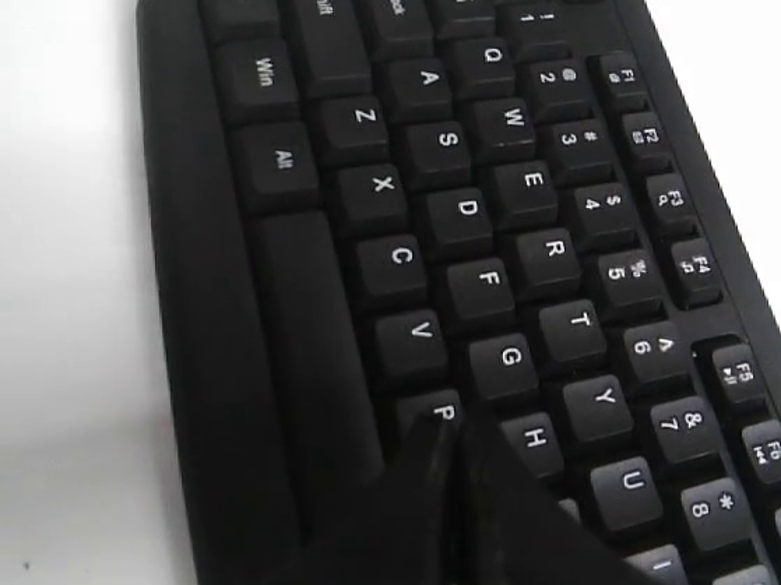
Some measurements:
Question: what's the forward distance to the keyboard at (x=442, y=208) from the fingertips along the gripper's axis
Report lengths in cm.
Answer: 6 cm

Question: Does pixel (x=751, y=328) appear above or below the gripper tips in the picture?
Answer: Above

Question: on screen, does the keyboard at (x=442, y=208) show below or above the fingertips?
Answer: Above

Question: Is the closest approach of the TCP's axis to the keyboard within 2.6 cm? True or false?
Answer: False

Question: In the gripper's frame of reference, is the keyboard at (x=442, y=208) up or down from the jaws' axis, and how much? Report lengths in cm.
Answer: 4 cm up

